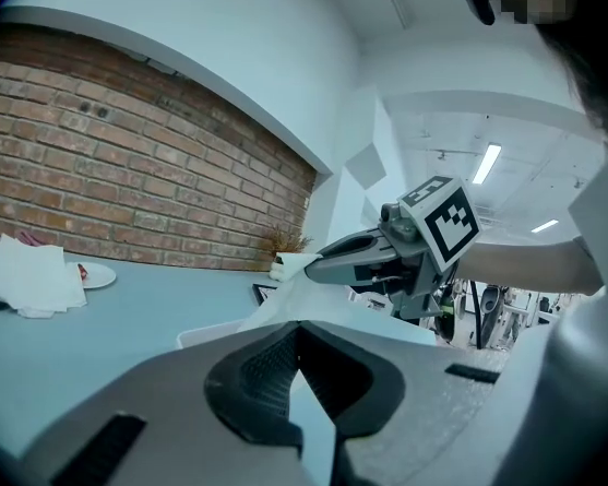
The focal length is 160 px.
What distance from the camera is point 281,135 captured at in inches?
27.67

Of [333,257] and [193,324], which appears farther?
[193,324]

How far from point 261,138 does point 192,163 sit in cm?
35.6

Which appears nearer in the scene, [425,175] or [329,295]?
[329,295]

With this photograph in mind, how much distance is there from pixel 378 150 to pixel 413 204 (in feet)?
3.418

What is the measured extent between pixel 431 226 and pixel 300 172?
0.938 meters

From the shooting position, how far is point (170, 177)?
0.453 m

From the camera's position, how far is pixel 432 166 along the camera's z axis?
2802mm

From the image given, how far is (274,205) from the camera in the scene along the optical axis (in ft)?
2.800

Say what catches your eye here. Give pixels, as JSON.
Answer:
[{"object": "lifted tissue", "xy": [272, 295]}]

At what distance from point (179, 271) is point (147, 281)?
15.6 cm

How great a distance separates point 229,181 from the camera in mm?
635

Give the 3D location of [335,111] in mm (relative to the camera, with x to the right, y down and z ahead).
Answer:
(215, -855, 900)

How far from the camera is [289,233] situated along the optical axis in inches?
38.90

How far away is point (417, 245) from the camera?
140mm

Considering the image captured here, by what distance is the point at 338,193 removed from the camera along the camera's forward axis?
97.7 cm

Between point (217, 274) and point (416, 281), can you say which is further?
point (217, 274)

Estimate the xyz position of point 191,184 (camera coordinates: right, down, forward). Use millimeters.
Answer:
(-416, -220, 516)
